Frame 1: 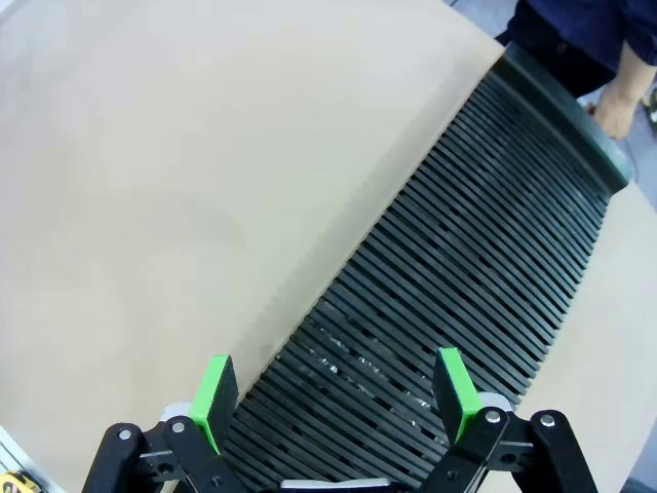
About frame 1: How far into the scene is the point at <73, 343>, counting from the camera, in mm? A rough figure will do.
224 mm from the camera.
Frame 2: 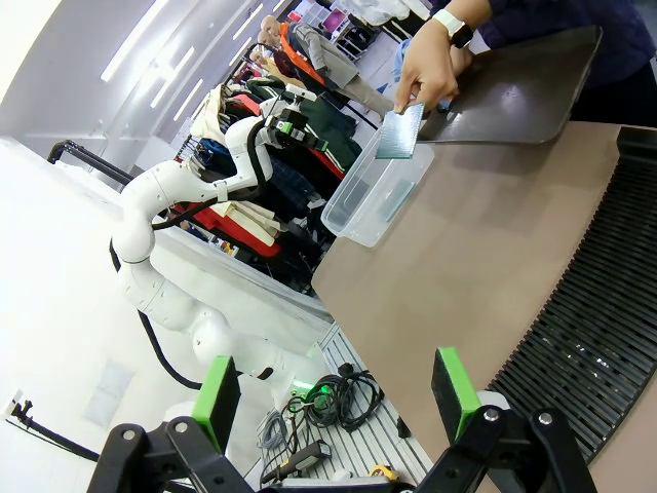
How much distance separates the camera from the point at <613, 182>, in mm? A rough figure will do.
Estimated at 399 mm.
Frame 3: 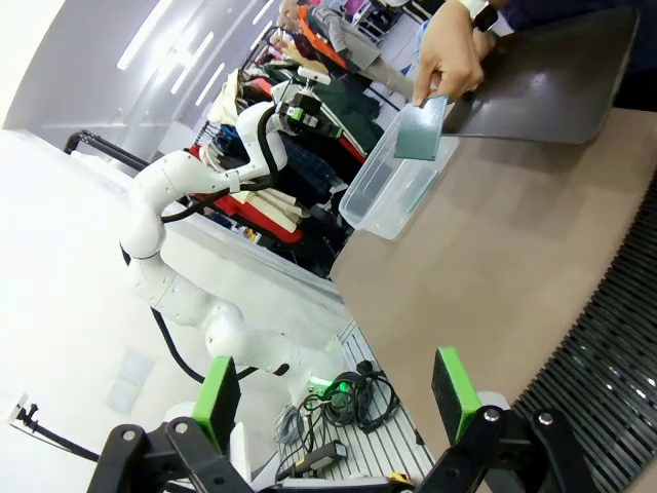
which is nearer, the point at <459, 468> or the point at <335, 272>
That's the point at <459, 468>.
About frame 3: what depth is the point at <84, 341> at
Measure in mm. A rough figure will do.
1859 mm or so.
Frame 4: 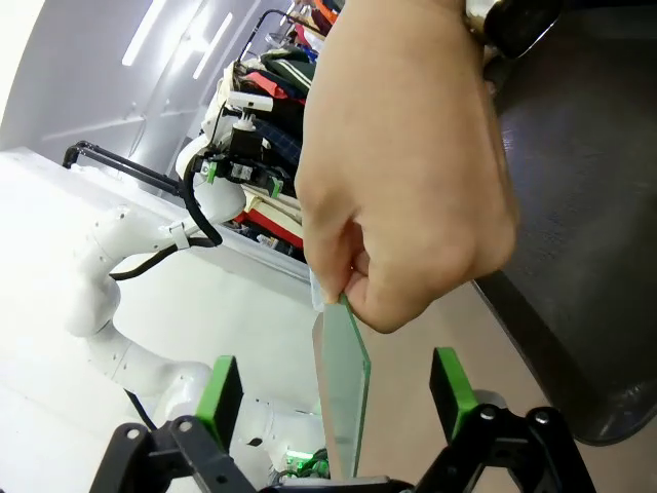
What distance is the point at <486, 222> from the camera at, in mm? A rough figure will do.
Close to 131 mm.
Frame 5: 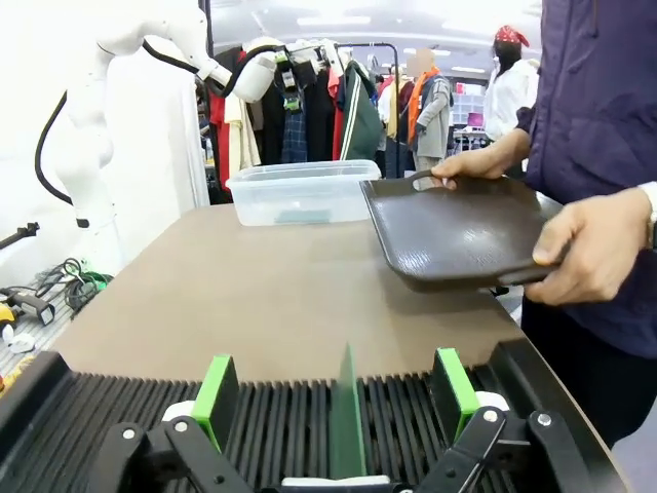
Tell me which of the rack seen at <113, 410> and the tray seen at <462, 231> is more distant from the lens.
It's the tray.
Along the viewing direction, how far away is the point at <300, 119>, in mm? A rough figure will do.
The depth is 1808 mm.
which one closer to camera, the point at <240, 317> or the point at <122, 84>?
The point at <240, 317> is the nearer one.
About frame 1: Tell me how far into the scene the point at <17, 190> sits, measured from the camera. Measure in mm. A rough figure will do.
That's 232 mm.
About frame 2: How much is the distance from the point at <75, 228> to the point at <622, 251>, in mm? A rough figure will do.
Looks like 2155 mm.
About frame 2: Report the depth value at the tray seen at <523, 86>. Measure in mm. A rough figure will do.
It's roughly 530 mm from the lens.
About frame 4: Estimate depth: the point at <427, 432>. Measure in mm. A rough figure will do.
Roughly 388 mm.
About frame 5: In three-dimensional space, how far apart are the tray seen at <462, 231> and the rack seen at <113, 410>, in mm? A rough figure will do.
Straight line: 447 mm.
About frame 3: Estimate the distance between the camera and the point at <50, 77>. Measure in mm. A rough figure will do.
About 1646 mm.
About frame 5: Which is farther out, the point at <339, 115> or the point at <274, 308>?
The point at <339, 115> is the more distant one.
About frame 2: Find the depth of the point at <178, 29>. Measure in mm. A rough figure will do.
Roughly 3454 mm from the viewpoint.
